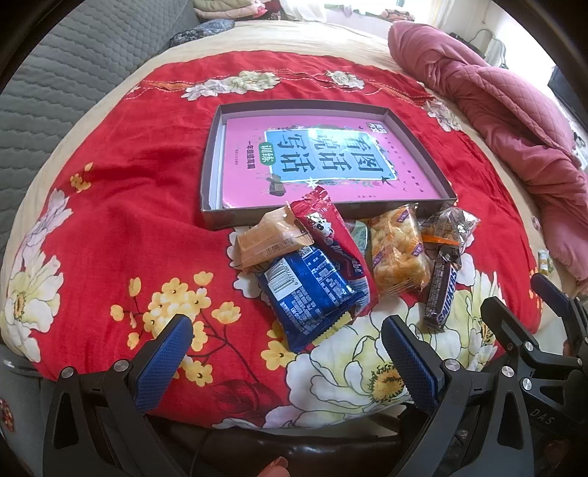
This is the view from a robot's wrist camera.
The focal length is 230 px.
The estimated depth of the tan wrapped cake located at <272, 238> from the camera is 6.6 inches.
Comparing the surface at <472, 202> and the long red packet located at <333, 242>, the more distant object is the surface at <472, 202>.
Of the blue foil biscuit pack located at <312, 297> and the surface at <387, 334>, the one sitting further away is the blue foil biscuit pack located at <312, 297>.
